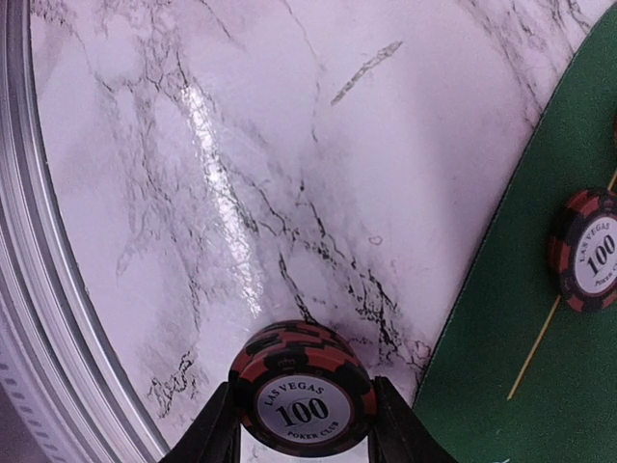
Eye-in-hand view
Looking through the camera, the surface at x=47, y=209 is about 10.8 centimeters away.
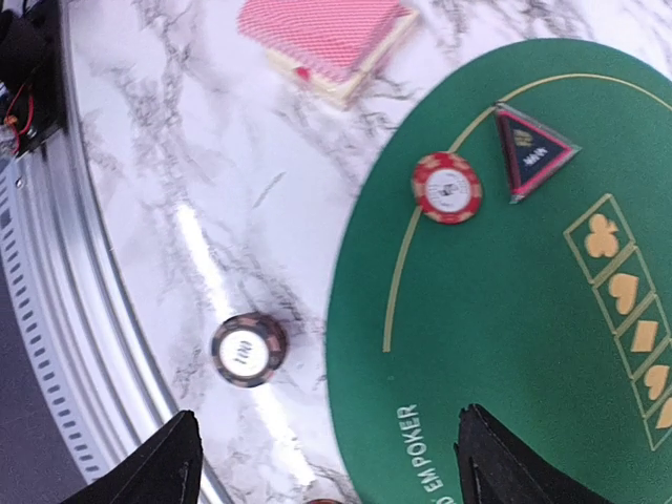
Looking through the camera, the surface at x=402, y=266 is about 21.3 centimeters away.
